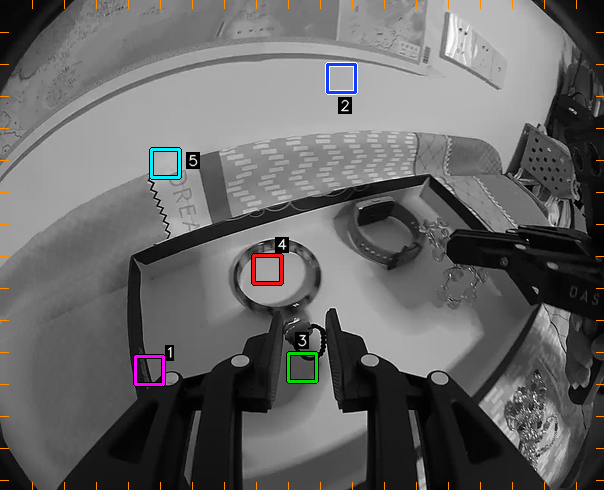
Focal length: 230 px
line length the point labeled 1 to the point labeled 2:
12 inches
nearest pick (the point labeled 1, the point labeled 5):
the point labeled 1
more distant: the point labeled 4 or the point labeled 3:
the point labeled 4
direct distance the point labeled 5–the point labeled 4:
6 inches
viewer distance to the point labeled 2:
8 inches
